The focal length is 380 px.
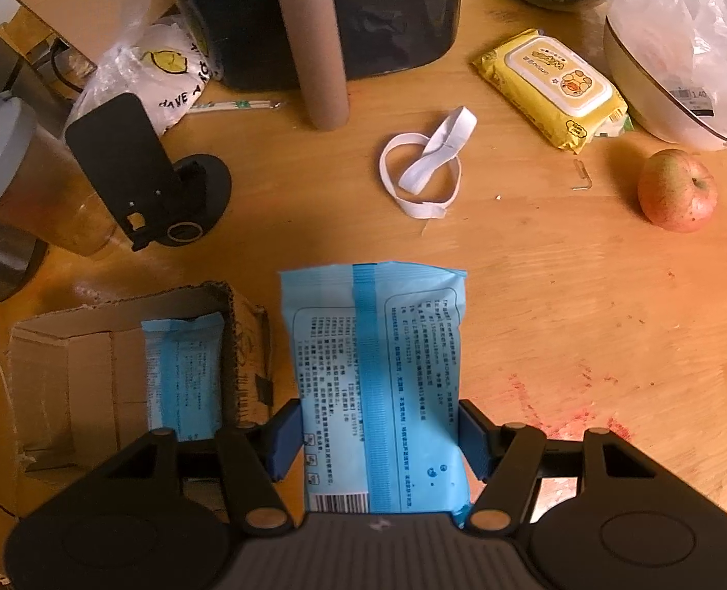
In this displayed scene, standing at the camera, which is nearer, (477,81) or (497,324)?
(497,324)

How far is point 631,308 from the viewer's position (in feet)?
0.87

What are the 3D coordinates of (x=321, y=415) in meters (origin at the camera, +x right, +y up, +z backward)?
(-0.016, -0.043, -0.134)

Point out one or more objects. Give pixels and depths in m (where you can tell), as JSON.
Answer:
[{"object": "white elastic band", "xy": [423, 162]}, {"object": "open-topped brown cardboard box", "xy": [87, 370], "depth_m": 0.281}, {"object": "reddish apple", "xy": [677, 189], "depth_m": 0.221}]

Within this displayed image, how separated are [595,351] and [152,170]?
0.36 metres

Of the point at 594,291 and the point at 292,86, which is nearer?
the point at 594,291

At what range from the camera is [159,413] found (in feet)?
0.80

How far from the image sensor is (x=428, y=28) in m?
0.27

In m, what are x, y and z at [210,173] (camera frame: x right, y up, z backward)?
(-0.140, 0.112, -0.316)

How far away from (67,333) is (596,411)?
0.47 m

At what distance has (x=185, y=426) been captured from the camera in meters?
0.24

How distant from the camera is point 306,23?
0.19m

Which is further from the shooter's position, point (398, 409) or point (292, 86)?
point (292, 86)

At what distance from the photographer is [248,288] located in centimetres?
29.1

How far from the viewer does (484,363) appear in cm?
26.5

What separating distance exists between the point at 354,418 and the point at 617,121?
36.7cm

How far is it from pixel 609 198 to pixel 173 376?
39.2 cm

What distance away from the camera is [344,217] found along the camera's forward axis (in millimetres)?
298
